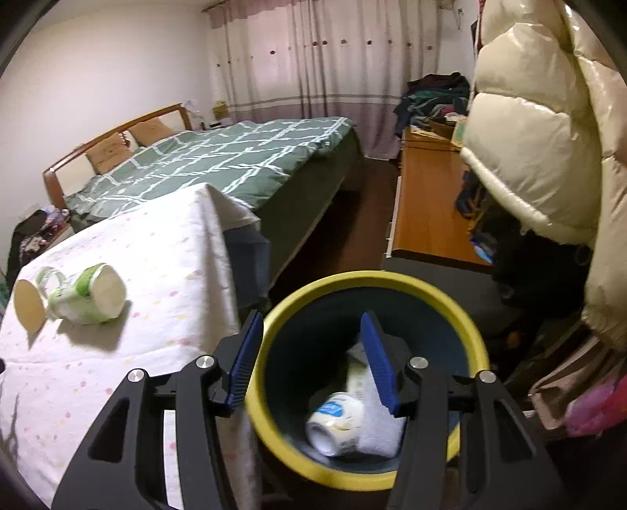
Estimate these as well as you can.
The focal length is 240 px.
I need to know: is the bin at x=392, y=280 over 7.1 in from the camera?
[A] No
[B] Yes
B
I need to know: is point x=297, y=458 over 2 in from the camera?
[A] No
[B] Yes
B
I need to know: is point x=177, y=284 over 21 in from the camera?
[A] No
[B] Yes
A
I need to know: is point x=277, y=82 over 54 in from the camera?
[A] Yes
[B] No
A
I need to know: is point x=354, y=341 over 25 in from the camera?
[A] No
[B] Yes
A
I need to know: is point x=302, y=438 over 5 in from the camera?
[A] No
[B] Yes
B
